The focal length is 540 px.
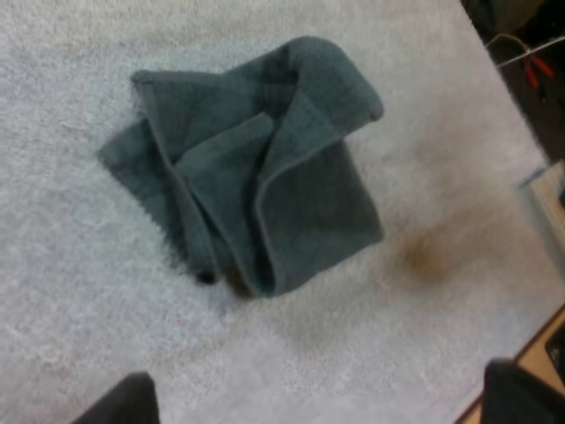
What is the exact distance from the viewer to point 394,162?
39.1cm

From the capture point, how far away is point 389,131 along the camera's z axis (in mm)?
399

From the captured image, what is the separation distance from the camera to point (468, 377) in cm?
36.8

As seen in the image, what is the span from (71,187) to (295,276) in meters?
0.124

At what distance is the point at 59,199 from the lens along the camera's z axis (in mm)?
242

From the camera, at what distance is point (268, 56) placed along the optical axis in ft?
1.101

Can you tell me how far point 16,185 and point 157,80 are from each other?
92mm

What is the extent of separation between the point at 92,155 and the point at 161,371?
0.106 m

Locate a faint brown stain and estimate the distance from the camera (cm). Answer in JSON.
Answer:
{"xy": [424, 260], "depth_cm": 37.7}

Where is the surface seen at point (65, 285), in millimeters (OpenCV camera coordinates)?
(-98, 28, 233)

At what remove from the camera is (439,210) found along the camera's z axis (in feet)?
1.322

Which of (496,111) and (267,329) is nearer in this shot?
(267,329)

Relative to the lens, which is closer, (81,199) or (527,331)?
(81,199)

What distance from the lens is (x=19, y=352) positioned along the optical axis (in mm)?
216

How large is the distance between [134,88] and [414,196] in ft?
0.687

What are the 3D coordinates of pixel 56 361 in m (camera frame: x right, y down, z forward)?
(-0.098, 0.058, 0.223)

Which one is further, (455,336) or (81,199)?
(455,336)

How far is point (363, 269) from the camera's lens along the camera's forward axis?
1.117 feet
